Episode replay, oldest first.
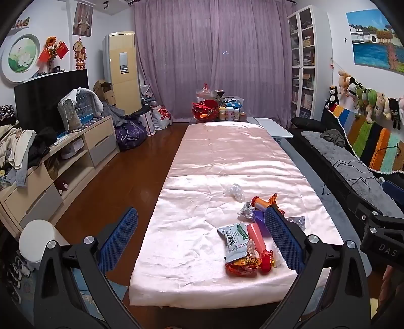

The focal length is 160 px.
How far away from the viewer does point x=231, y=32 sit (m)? The depth is 1.73 m.
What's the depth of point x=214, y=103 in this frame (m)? Its depth is about 1.18 m.
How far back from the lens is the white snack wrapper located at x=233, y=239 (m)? 0.29 m, roughly.
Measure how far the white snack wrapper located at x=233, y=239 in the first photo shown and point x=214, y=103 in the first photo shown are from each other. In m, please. About 1.09 m, straight-line.
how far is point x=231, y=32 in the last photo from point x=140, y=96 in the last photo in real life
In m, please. They're about 1.73 m apart.
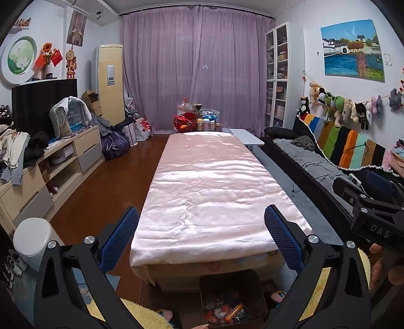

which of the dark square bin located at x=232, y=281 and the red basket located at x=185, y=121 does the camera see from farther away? The red basket is further.
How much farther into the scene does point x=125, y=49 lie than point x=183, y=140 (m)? Close to 0.80 m.
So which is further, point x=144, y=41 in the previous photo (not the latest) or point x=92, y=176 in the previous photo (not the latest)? The more distant is point x=144, y=41 in the previous photo (not the latest).
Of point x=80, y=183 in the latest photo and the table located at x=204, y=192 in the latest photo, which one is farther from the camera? Point x=80, y=183 in the latest photo, I'd say.
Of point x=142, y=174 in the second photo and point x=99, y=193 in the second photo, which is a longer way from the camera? Point x=142, y=174 in the second photo, I'd say.
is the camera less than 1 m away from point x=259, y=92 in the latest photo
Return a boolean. False
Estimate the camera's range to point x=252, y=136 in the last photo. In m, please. It's about 1.69 m away.
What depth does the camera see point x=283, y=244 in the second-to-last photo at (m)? It's roughly 0.08 m from the lens.
